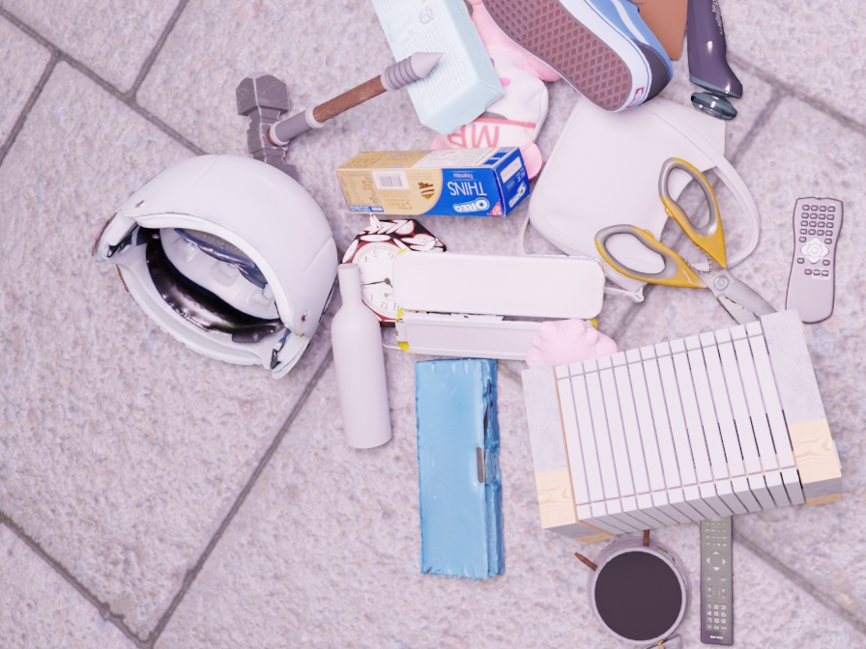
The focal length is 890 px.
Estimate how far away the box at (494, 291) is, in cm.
88.9
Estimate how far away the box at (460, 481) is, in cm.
93.9
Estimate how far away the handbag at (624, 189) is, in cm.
89.1
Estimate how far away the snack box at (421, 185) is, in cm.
91.3
